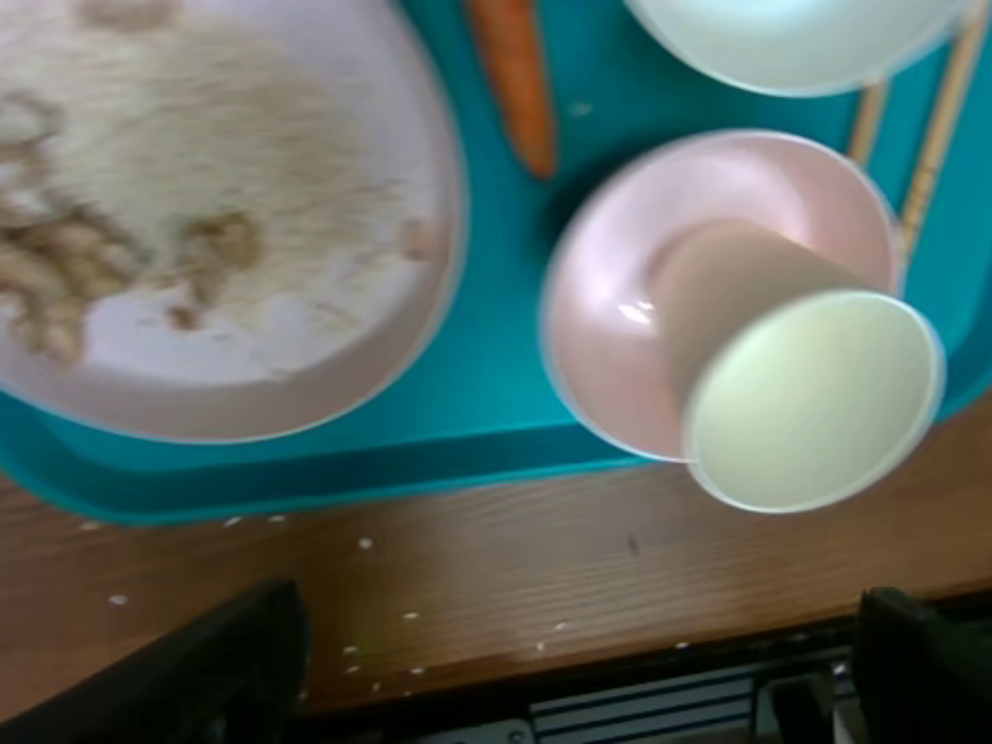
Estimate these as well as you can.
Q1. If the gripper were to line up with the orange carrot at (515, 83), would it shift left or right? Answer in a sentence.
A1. The orange carrot at (515, 83) lies to the gripper's left.

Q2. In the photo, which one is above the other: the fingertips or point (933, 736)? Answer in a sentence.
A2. The fingertips appear above point (933, 736) in the photo.

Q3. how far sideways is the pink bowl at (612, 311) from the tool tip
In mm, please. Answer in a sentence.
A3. The TCP must translate sideways to align with the pink bowl at (612, 311), by 11 mm to the right.

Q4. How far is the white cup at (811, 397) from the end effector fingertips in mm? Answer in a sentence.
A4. The white cup at (811, 397) lies roughly 120 mm from the fingertips.

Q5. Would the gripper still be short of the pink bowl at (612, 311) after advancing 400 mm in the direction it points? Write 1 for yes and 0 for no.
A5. 0

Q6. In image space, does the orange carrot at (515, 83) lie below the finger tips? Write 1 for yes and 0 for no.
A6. 0.

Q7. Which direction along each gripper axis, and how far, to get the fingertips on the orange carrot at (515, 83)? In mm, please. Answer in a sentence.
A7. The fingertips will meet the orange carrot at (515, 83) after a gripper-frame move of 20 mm to the left, 62 mm up and 149 mm forward.

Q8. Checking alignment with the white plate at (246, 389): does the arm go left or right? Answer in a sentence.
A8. To reach the white plate at (246, 389), the hand has to go left.

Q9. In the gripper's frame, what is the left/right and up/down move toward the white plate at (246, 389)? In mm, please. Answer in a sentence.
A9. The in-plane displacement from the gripper axis to the white plate at (246, 389) amounts to 129 mm to the left and 46 mm down.

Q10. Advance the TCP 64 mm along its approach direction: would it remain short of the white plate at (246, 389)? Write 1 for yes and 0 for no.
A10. 1

